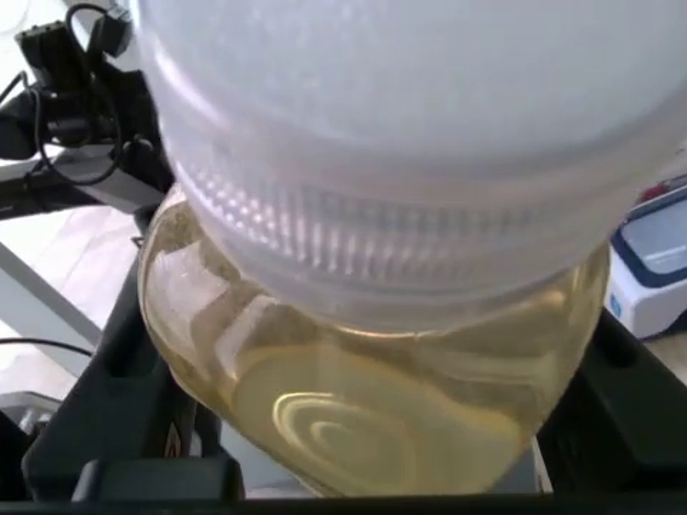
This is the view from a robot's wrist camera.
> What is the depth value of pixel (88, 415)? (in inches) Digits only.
2.7
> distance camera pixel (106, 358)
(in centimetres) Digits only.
7.9
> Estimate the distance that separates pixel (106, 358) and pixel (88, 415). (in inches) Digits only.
0.5
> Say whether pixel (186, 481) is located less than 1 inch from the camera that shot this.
no
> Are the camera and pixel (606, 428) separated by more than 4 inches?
no
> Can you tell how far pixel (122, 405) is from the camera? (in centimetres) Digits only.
7.1
